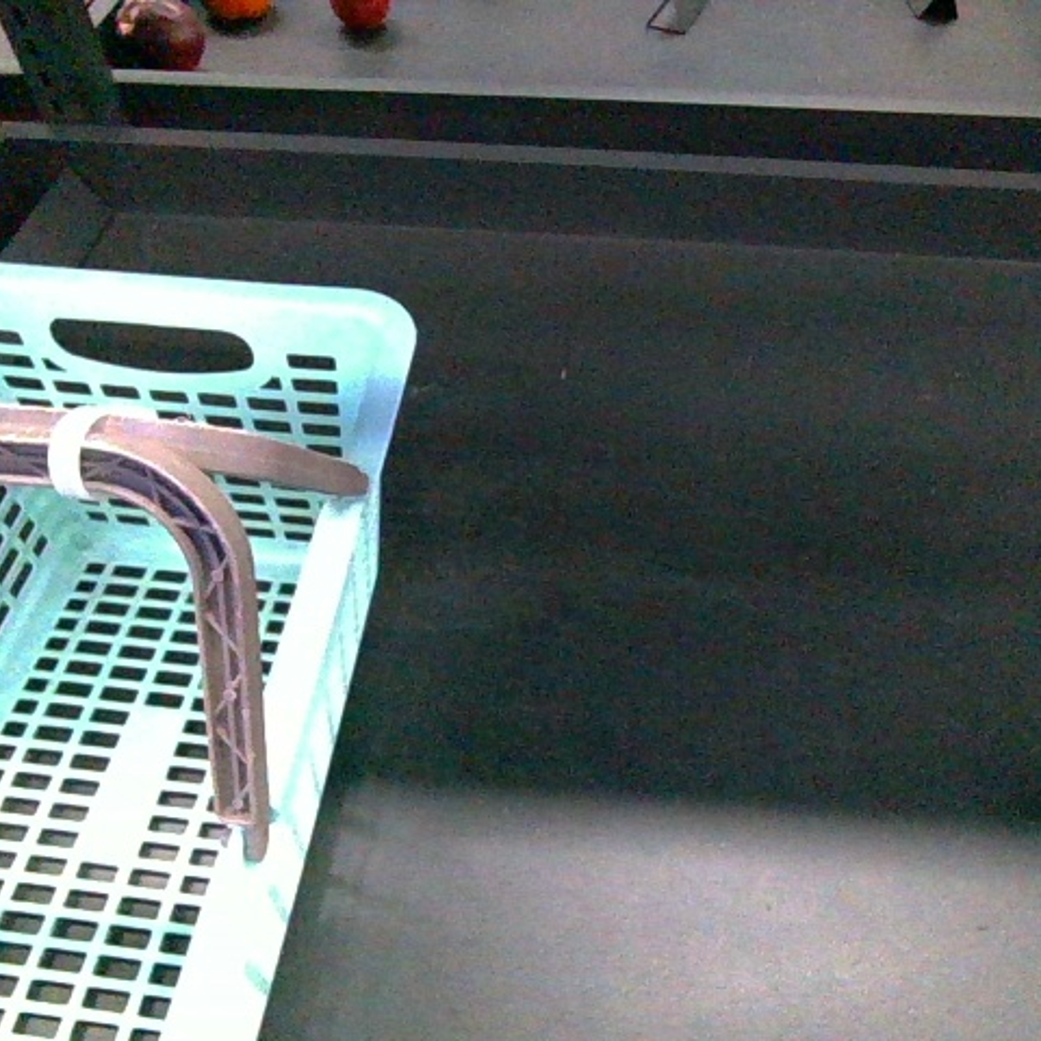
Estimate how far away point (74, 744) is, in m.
0.487
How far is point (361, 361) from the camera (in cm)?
42.0
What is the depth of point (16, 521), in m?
0.525
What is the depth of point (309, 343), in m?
0.438
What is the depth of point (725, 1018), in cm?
41.0
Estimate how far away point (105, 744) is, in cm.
49.0
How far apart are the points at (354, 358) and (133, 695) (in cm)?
25.6
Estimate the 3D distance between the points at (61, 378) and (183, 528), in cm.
33.1
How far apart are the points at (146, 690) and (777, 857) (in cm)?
37.4
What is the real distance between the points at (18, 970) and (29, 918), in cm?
2.4
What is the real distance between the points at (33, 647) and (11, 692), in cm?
3.0
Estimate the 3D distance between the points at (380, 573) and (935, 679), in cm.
34.9
